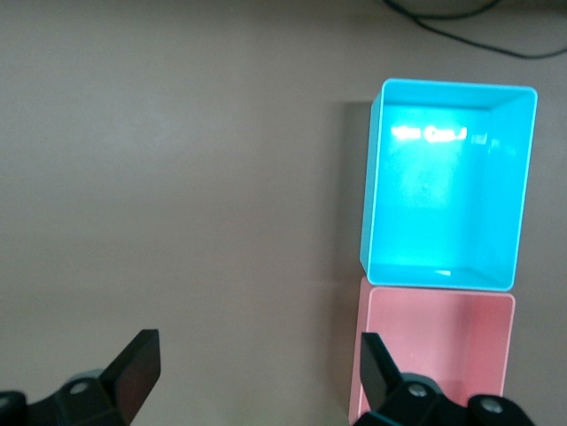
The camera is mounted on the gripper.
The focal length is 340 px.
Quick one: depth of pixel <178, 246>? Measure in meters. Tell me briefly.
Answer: The range from the camera to pixel <178, 246> is 0.645 m.
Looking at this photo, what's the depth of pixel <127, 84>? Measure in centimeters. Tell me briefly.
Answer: The distance between the lens and pixel <127, 84> is 61.5 cm.
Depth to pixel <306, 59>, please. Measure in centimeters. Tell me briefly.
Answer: Along the camera's viewing axis, pixel <306, 59> is 61.1 cm out.
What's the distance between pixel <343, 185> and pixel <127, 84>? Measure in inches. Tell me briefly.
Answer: The 3D distance between pixel <343, 185> and pixel <127, 84> comes to 17.1 in.
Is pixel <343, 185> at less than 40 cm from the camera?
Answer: nope
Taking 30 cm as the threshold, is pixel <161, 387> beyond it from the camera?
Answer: yep
